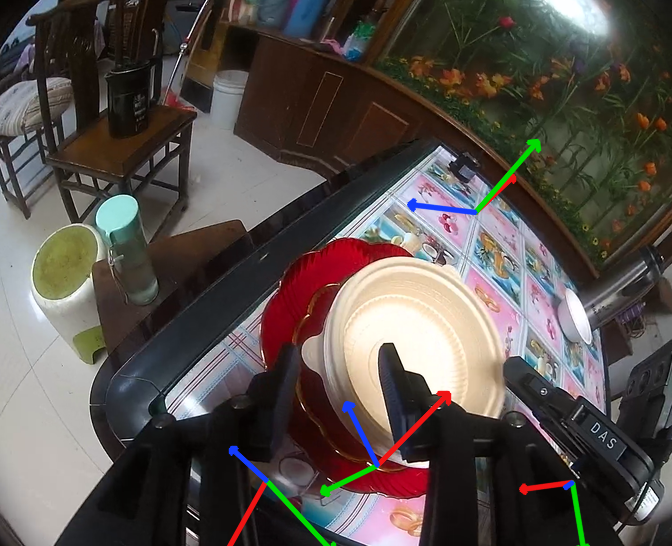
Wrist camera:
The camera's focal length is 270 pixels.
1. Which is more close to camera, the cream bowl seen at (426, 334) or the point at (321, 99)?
the cream bowl seen at (426, 334)
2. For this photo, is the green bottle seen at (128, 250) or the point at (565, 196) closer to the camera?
the green bottle seen at (128, 250)
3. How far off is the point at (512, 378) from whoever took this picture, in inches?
roughly 5.9 in
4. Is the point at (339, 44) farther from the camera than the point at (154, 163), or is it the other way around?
the point at (339, 44)
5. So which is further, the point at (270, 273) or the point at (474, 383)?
the point at (270, 273)
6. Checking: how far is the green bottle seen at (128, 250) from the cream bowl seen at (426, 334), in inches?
roughly 14.0 in
